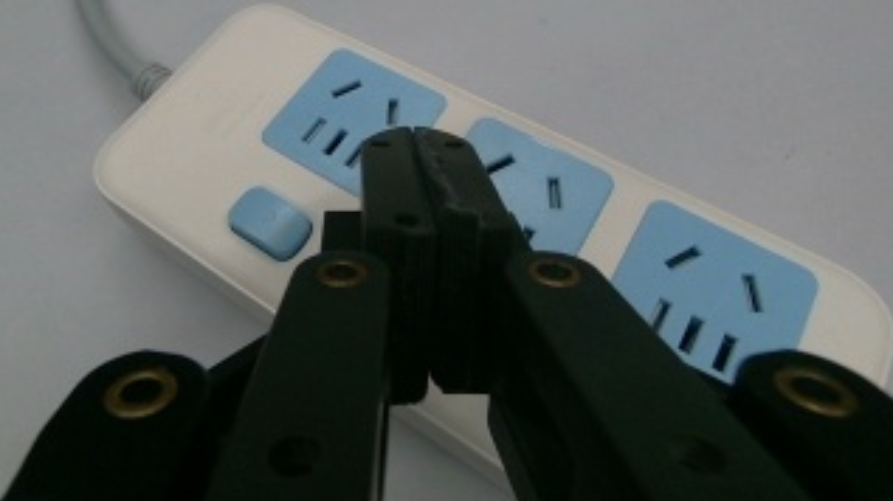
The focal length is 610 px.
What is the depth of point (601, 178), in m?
0.134
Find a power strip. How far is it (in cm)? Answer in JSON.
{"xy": [570, 206], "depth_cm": 13.1}
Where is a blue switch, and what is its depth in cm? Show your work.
Position in the image: (271, 223)
Endpoints: (236, 200), (302, 244)
Apparent size = √((302 - 236)² + (244 - 200)²) = 79 px
Actual size ≈ 1.8 cm
Depth = focal length × actual size / apparent size = 610 × 1.8 / 79 = 13.9 cm
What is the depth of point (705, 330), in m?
0.116
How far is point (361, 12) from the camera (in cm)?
20.5
